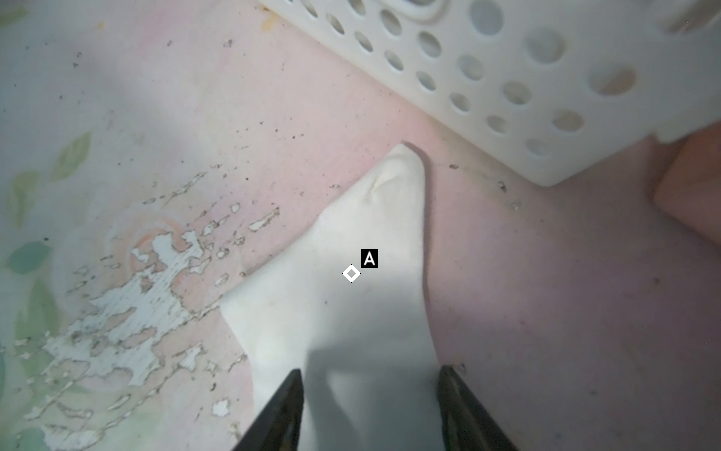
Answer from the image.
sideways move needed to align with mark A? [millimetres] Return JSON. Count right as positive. {"right_mm": -6}
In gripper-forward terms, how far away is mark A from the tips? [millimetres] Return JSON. {"estimate_mm": 27}
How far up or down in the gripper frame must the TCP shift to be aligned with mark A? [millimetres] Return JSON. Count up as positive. {"up_mm": 25}
